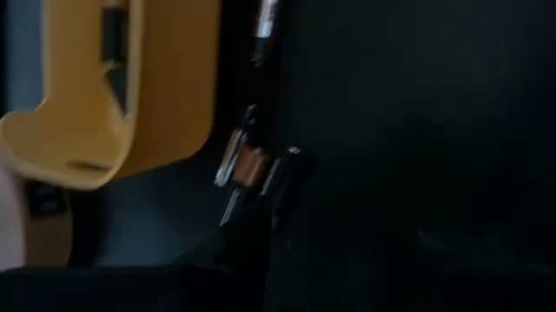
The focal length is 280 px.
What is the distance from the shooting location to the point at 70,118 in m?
0.162

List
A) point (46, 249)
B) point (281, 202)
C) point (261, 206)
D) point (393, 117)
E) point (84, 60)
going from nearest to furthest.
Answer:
point (261, 206)
point (393, 117)
point (281, 202)
point (84, 60)
point (46, 249)

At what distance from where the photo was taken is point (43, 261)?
20.6 centimetres

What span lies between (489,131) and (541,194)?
0.091ft

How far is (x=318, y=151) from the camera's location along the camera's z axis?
0.438ft

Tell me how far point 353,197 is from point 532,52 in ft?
0.274

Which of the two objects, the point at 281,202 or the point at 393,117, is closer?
the point at 393,117

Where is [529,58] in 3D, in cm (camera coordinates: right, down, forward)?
(8.8, -3.5, 9.8)

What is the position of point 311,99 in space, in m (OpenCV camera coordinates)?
(0.015, -0.028, 0.133)

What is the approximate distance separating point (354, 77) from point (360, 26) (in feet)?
0.072

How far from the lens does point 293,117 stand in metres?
0.137

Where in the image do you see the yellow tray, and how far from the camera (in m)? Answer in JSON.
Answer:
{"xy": [157, 104], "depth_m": 0.111}

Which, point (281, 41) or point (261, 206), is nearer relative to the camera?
point (261, 206)

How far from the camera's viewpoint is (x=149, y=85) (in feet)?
0.345

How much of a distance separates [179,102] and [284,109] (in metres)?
0.049

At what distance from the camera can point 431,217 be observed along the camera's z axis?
0.377ft

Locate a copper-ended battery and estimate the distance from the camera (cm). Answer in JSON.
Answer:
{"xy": [248, 165], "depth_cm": 14.0}

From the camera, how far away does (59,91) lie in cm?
16.1

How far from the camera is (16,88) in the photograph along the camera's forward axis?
0.813ft
